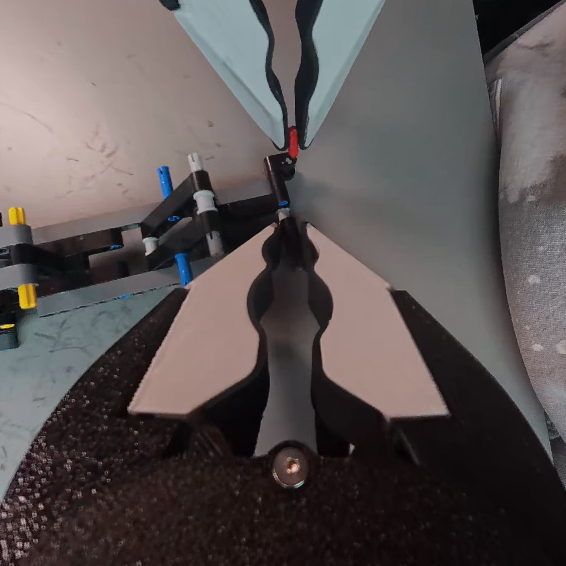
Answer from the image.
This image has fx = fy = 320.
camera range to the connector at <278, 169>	6 in.
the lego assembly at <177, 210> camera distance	5 in.
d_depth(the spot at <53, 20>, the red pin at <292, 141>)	2 in.
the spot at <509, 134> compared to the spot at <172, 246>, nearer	The spot at <172, 246>.
